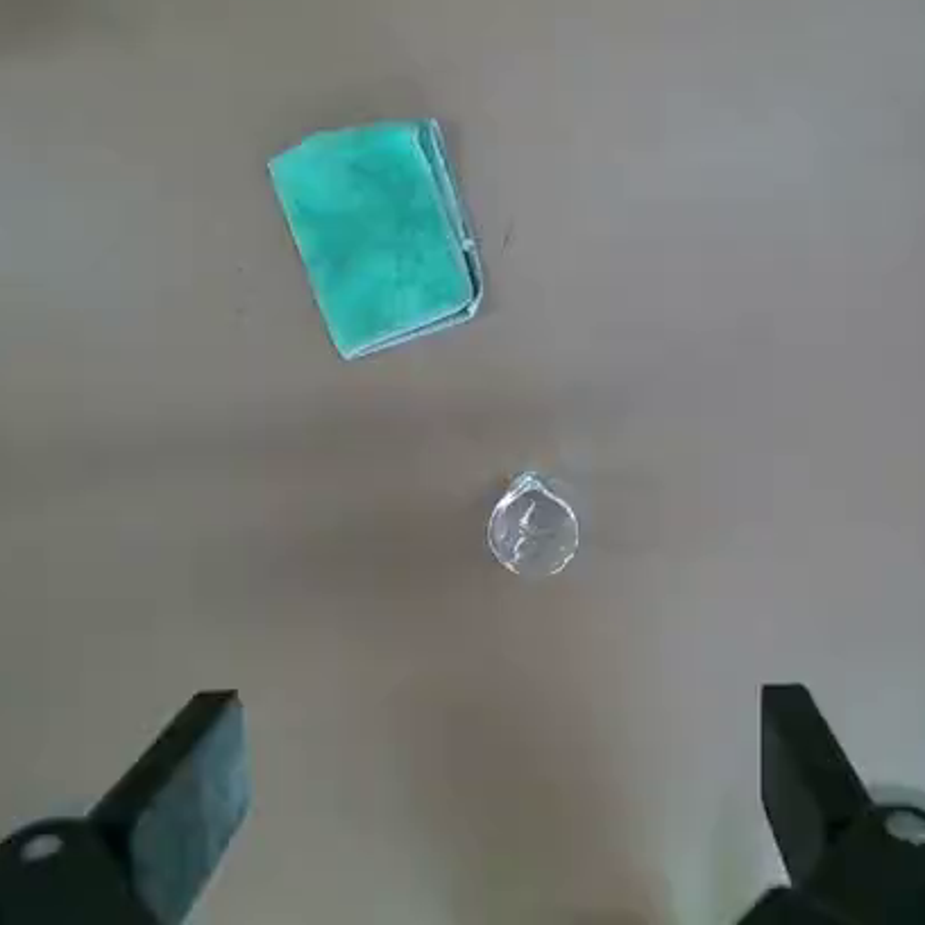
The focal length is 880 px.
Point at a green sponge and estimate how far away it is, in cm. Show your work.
Pixel: (379, 234)
Endpoints: (345, 127), (417, 335)
Apparent span = √((417 − 345)² + (335 − 127)²) = 220 px
True span ≈ 14.8 cm
Distance = focal length × true span ÷ apparent span = 880 × 14.8 ÷ 220 = 59.2 cm
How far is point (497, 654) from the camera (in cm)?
66.1
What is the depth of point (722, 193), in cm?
60.6
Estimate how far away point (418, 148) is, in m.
0.587
